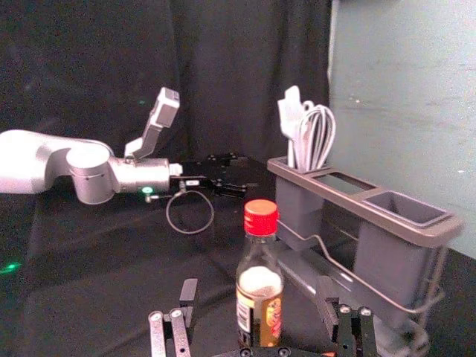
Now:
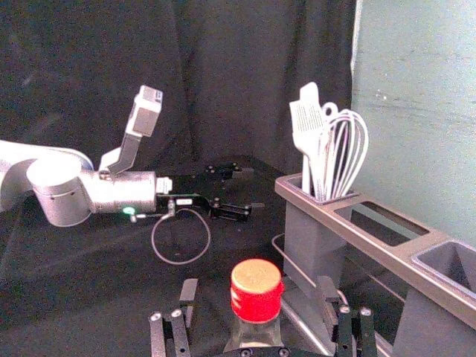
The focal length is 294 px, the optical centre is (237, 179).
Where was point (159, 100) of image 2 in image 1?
[177, 99]
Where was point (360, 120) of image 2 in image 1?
[329, 112]
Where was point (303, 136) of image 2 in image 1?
[288, 125]
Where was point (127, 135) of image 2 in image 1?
[151, 126]
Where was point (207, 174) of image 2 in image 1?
[209, 161]
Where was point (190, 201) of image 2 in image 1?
[197, 182]
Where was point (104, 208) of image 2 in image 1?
[127, 188]
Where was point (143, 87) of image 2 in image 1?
[163, 88]
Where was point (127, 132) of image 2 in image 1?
[151, 123]
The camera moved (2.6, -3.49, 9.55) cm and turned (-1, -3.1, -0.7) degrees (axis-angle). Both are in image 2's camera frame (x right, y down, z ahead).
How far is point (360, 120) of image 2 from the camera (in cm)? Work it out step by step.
In image 1: (329, 112)
Lens distortion: small
With the camera's turn undone = (329, 112) rotated by (1, 3.1, 0.7) degrees = (348, 107)
Disparity in y = 107 - 120 = -13 px
Pixels from centre = 107 - 179 = -72 px
Depth = (focal length * move down - pixels from centre * move ahead) / disparity = (294 * (-3.49) - (-72) * 9.55) / (-13) = (-1026.06 - (-687.6)) / (-13) = -338.46 / (-13) = 26.0 cm
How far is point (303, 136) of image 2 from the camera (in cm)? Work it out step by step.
In image 1: (288, 125)
Lens distortion: small
With the camera's turn undone = (288, 125) rotated by (1, 3.1, 0.7) degrees = (305, 120)
Disparity in y = 120 - 136 = -16 px
Pixels from centre = 120 - 179 = -59 px
Depth = (focal length * move down - pixels from centre * move ahead) / disparity = (294 * (-3.49) - (-59) * 9.55) / (-16) = (-1026.06 - (-563.45)) / (-16) = -462.61 / (-16) = 28.9 cm
